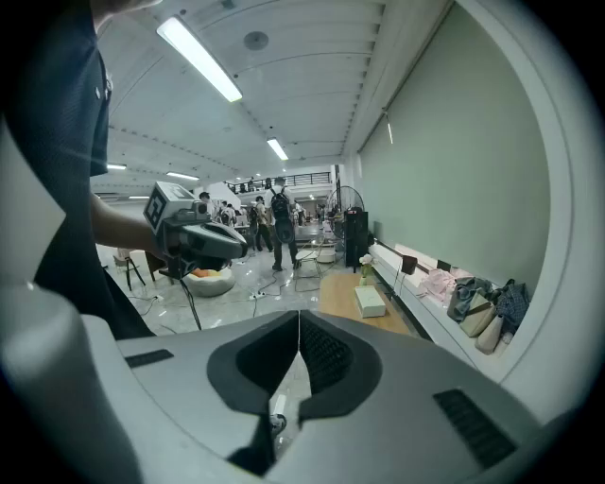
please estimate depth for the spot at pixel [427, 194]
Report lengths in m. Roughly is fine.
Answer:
about 1.12 meters
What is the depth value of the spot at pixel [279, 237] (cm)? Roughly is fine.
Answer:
about 256 centimeters
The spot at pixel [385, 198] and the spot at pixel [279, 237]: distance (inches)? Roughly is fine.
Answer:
about 77 inches
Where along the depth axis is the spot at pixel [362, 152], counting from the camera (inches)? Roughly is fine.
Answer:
about 113 inches
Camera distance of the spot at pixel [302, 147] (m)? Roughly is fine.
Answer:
about 3.62 meters
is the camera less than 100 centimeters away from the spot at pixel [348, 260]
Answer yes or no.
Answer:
no
